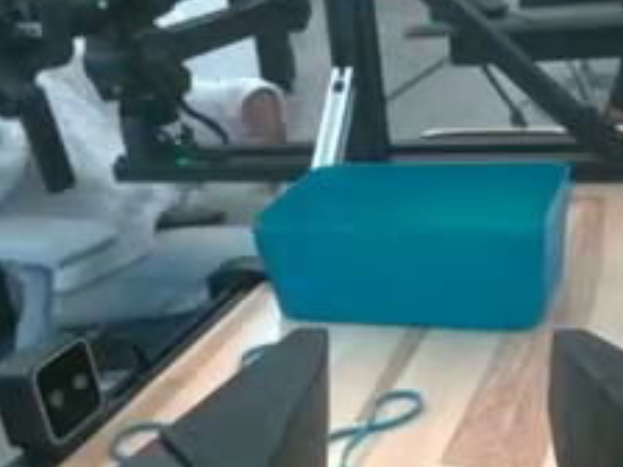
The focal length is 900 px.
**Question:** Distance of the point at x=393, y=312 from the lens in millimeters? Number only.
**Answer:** 546

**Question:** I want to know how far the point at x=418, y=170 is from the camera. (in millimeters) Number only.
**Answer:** 630

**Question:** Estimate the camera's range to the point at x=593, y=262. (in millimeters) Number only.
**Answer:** 600

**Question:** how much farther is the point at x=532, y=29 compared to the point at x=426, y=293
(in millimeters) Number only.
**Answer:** 676

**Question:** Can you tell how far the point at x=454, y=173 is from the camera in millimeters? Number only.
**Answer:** 621

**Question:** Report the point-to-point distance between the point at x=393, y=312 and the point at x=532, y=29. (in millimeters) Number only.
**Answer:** 779

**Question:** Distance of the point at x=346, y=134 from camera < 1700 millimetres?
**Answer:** Yes.

